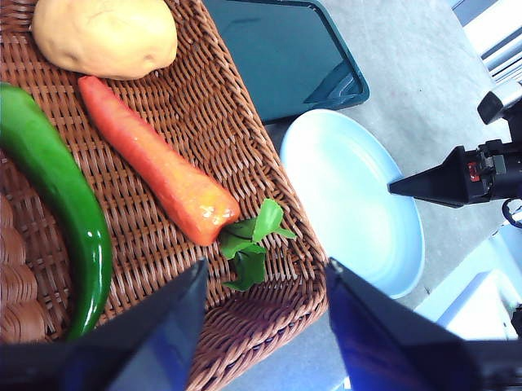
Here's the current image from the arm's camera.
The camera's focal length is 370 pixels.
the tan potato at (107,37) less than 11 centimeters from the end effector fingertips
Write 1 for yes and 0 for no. 0
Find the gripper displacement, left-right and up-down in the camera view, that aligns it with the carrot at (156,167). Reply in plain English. Depth aside, aligning with the carrot at (156,167) needs a move of 7.5 centimeters to the left and 0.3 centimeters up.
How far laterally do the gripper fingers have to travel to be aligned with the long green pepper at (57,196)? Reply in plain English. For the fingers to line up with the long green pepper at (57,196), the hand should shift 11.8 centimeters to the left.
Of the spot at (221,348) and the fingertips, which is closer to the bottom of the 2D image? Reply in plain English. The spot at (221,348) is closer to the bottom edge than the fingertips.
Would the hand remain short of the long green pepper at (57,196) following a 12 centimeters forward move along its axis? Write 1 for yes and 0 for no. 0
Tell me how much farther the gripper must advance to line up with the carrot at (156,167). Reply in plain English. The fingertips would come level with the carrot at (156,167) after a forward move of 13.2 centimeters.
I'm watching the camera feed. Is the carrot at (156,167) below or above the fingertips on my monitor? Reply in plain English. In the shot, the carrot at (156,167) is above the fingertips.
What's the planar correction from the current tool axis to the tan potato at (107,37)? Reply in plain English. To line the gripper up with the tan potato at (107,37) in its own frame, it should move 10.3 centimeters to the left and 8.3 centimeters up.
